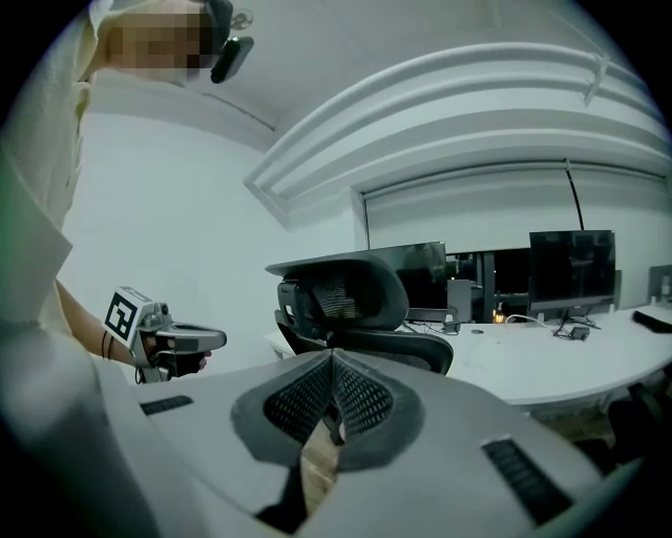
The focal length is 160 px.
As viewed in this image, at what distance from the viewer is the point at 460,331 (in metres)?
0.654

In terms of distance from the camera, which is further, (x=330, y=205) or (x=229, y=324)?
(x=330, y=205)

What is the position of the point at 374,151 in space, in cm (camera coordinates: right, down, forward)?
(29.6, -92.3, 104.9)

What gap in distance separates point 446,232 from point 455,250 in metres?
0.146

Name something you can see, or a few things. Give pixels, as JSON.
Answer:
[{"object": "chair", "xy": [352, 305]}, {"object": "desk", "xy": [545, 369]}]

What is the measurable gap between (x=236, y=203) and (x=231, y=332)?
1.122m

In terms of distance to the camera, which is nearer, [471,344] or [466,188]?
[471,344]

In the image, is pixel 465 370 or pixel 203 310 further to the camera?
pixel 203 310

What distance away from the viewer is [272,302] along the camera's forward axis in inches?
56.79

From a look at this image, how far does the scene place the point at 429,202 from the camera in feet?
3.526

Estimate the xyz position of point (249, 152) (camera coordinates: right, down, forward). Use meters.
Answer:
(-0.910, -1.224, 1.306)

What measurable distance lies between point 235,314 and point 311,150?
143.3cm

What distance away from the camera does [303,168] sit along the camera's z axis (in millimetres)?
1381

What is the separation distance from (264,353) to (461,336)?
152.6cm

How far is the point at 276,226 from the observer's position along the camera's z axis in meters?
1.579

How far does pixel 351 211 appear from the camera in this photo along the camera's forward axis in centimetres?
122.6

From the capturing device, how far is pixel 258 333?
4.249 ft

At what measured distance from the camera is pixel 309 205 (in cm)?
150.8
